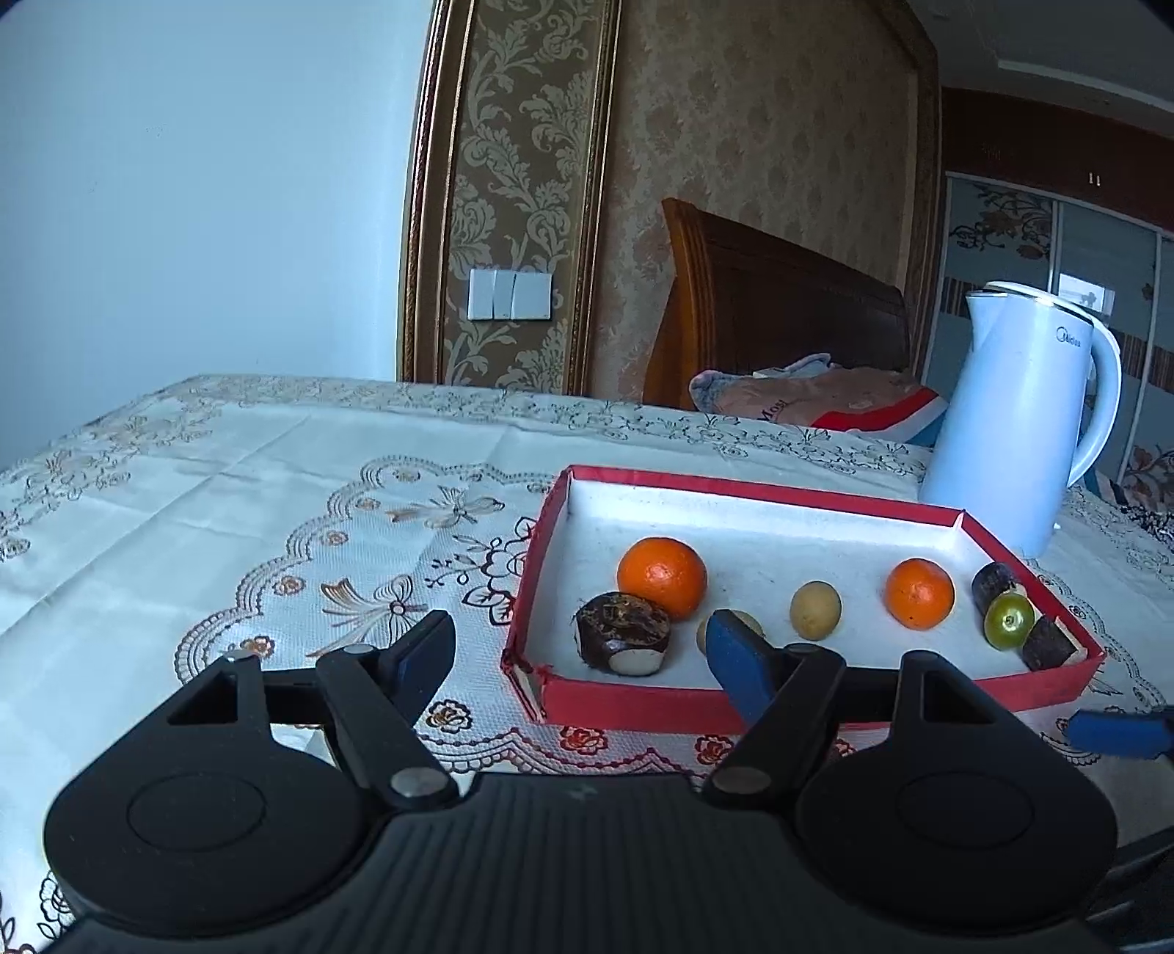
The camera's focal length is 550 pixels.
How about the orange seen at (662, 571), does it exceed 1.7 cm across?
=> Yes.
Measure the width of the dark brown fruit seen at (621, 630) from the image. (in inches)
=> The dark brown fruit seen at (621, 630): about 1.6 in.
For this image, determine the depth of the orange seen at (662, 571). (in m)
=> Roughly 0.246 m from the viewpoint.
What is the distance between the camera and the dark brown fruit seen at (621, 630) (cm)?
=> The dark brown fruit seen at (621, 630) sits about 22.1 cm away.
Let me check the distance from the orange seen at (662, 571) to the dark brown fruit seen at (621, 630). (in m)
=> It's about 0.038 m.
